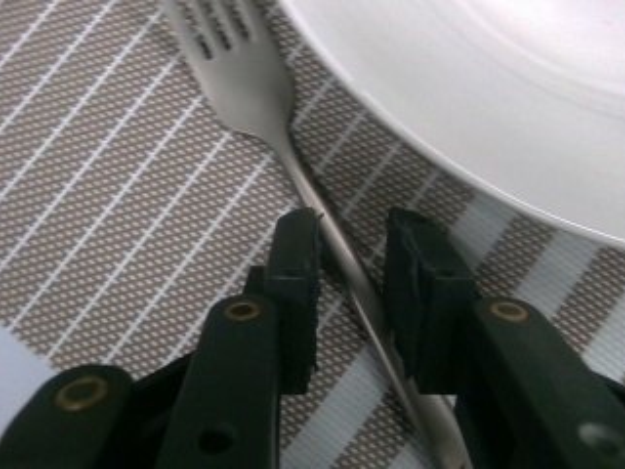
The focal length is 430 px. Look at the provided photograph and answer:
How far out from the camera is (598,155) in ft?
0.284

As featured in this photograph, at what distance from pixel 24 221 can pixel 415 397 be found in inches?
4.30

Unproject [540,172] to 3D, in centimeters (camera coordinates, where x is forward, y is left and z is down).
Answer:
(8.2, -4.5, -1.2)

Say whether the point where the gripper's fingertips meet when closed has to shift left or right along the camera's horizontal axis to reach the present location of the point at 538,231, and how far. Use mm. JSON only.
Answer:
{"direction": "right", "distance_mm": 50}

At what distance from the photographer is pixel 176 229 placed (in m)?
0.114

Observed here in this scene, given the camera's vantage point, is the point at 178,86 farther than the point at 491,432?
Yes

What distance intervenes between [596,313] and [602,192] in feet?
0.143

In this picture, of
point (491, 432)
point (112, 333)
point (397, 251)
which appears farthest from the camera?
point (112, 333)

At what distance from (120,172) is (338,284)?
66mm

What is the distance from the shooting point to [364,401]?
10.8cm

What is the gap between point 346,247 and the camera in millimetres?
108

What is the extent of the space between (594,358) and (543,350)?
0.210 feet

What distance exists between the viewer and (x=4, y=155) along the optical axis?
4.56 inches

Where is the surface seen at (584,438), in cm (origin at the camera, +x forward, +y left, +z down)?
(4.6, -3.0, 2.3)

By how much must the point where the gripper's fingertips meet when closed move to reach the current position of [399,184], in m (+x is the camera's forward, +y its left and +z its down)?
(0.002, -0.013, -0.020)

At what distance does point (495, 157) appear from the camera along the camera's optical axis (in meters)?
0.082

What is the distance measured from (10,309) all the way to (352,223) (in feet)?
0.304

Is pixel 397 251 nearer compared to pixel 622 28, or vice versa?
pixel 397 251

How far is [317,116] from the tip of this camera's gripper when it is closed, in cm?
4.0

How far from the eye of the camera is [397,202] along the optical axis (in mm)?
113

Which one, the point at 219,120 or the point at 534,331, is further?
the point at 219,120

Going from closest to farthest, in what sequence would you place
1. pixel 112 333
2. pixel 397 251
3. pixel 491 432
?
pixel 491 432 → pixel 397 251 → pixel 112 333

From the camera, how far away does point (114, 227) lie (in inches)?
4.48

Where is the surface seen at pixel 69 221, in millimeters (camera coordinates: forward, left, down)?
(114, 65, -3)

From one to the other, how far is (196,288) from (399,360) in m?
0.055

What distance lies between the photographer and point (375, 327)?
104 mm

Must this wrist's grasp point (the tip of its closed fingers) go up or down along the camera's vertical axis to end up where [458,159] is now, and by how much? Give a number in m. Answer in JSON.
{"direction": "up", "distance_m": 0.021}
